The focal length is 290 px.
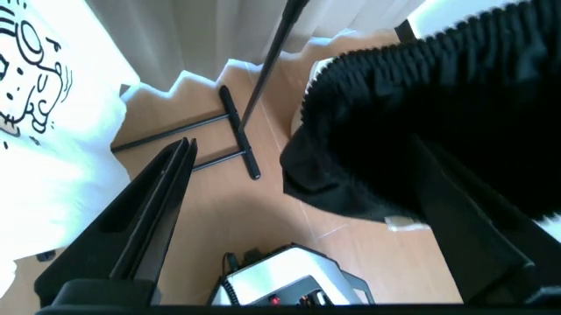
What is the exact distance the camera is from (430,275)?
126.9 cm

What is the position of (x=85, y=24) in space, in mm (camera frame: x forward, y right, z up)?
(490, -334, 230)

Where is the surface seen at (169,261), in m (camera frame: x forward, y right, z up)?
(1.051, -0.403, -0.384)

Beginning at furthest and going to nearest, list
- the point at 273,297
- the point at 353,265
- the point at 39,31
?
the point at 353,265, the point at 273,297, the point at 39,31

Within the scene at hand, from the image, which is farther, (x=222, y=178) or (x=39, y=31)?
(x=222, y=178)

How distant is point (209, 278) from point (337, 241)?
53.7 cm

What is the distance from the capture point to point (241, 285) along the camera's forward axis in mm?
864

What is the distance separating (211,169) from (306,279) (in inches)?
21.86

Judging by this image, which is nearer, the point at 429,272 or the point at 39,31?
the point at 39,31

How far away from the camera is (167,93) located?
116.0 cm

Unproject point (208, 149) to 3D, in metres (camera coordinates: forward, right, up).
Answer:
(1.151, -0.283, 0.034)

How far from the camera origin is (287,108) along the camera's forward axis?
1.295 meters

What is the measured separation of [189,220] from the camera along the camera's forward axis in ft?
3.588

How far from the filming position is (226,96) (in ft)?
3.872

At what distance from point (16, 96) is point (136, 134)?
0.761 m

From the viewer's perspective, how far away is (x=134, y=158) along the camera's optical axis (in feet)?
3.517

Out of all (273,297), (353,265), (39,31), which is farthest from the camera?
(353,265)

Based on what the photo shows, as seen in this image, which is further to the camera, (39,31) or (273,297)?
(273,297)

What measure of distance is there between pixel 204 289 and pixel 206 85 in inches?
31.92

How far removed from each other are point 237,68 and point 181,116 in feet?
1.071

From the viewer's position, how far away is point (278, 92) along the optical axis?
4.281 feet

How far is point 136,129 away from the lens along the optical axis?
1.100 meters

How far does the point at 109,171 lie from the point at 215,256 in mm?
571
